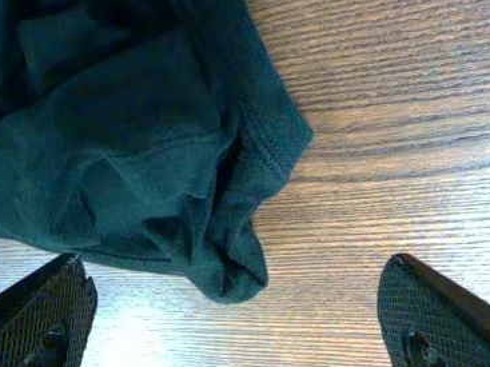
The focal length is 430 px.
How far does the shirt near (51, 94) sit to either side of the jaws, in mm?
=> 79 millimeters to the left.
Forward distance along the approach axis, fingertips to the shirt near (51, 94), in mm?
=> 111 millimeters.
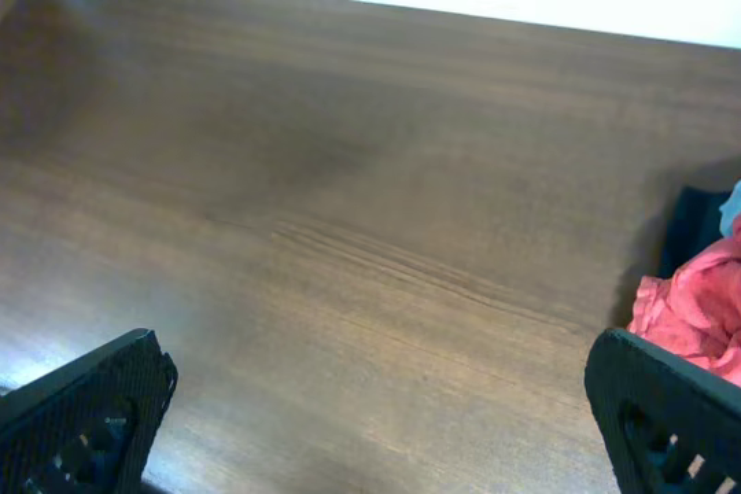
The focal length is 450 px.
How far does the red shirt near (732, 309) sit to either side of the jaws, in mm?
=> 303 millimeters to the right.
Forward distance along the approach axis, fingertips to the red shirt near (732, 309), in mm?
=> 252 millimeters.
